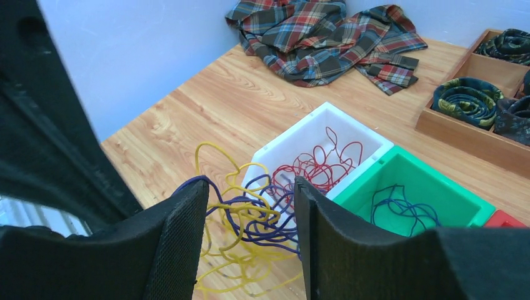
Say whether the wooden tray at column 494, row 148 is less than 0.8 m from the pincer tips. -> yes
